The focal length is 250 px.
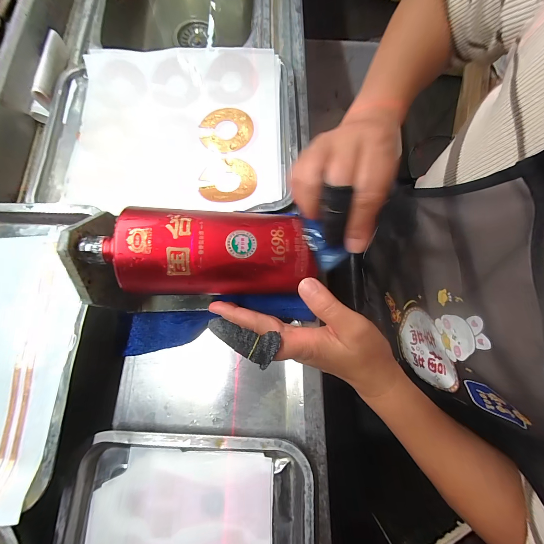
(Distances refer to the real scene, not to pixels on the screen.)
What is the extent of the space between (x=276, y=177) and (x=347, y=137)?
0.635ft

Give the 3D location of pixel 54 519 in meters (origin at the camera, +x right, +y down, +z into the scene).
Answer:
(-0.217, 0.246, 0.250)

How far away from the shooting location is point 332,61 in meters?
1.063

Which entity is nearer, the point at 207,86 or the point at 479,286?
the point at 479,286

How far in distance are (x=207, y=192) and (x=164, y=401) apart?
27.4 centimetres

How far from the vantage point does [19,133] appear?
434mm

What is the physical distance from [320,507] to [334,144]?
1.133ft

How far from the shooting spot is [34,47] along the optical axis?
43.5cm

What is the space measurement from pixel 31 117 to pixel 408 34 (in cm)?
58.7

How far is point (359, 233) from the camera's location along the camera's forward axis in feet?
0.630

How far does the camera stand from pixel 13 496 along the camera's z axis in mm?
220

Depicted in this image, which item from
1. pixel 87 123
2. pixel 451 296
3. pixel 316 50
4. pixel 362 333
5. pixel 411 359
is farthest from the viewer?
pixel 316 50

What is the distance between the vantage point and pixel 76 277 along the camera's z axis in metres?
0.227

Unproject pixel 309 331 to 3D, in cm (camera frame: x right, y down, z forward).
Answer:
(3.2, 5.0, 21.1)

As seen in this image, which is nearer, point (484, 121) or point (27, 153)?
point (484, 121)

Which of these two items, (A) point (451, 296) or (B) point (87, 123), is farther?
(B) point (87, 123)

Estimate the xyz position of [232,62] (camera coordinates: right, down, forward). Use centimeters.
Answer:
(-6.4, -34.0, 40.8)

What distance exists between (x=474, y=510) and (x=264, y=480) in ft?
0.634

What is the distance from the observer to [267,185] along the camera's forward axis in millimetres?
358

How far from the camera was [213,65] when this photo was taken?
0.410m

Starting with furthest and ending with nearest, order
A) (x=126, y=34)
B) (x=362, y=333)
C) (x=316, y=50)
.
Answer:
(x=316, y=50)
(x=126, y=34)
(x=362, y=333)

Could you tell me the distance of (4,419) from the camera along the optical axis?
252 millimetres

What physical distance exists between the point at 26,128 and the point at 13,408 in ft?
1.514
